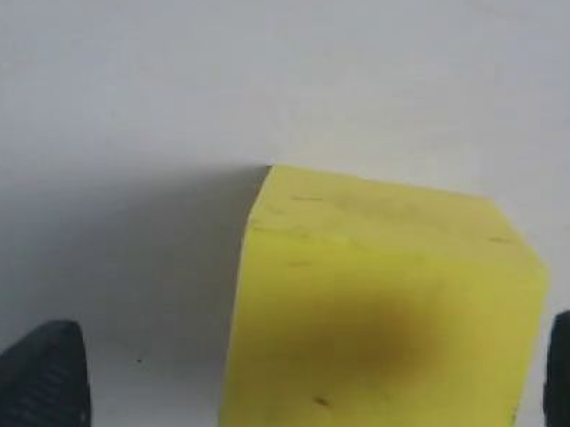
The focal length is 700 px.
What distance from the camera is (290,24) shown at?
0.186m

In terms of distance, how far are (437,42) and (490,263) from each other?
0.073 m

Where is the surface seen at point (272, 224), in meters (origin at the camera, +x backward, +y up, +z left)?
(-0.140, -0.002, 0.003)

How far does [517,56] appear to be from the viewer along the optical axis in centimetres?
18.4

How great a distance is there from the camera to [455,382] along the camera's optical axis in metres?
0.145

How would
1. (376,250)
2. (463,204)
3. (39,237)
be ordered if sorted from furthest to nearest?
(39,237), (463,204), (376,250)

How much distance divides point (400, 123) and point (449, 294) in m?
0.065

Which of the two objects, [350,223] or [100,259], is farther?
[100,259]

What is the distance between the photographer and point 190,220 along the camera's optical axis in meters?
0.203

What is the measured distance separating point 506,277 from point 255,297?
5.0 cm

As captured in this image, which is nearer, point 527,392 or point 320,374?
point 320,374

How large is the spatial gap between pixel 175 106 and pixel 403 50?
6.4cm

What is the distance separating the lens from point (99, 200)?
0.203 metres

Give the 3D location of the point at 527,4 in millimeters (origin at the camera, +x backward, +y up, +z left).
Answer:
(-180, 55, -63)

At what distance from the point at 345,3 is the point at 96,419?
144 millimetres

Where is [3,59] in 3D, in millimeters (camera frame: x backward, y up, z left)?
(-195, 42, 77)

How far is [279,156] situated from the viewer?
0.196m

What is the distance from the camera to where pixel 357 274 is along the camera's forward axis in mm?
140

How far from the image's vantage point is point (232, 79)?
7.52 inches

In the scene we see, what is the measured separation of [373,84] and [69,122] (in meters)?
0.085

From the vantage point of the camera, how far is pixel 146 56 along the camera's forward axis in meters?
0.191

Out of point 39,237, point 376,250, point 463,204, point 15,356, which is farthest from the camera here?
point 39,237
